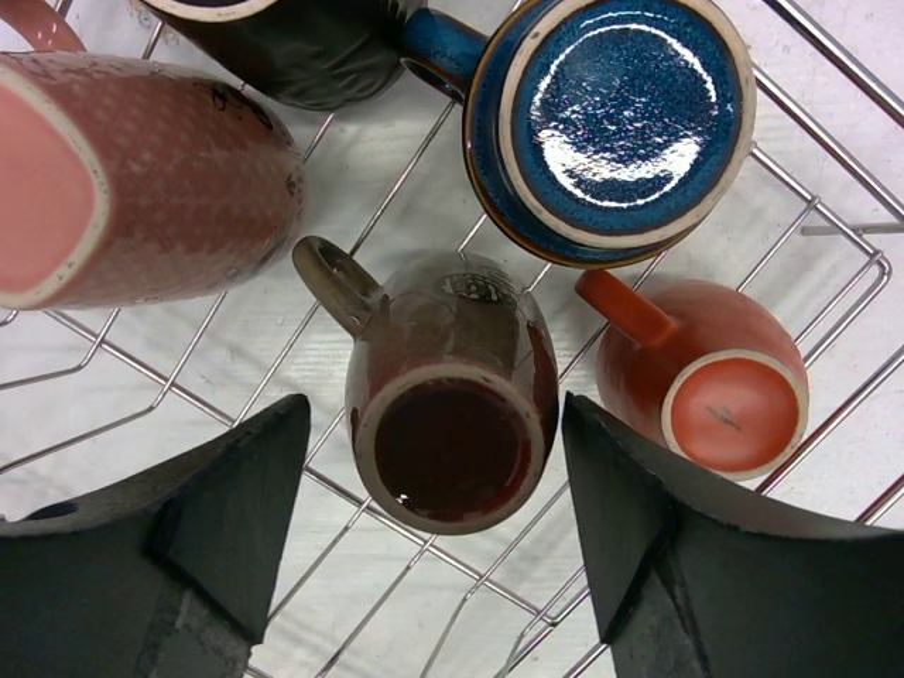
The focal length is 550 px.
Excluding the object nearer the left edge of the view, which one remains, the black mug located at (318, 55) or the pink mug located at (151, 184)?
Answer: The black mug
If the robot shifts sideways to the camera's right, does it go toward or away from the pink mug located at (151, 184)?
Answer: Away from
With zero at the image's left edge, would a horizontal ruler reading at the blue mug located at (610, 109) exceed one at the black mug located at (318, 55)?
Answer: Yes
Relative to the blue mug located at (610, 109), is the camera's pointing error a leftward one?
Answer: Yes
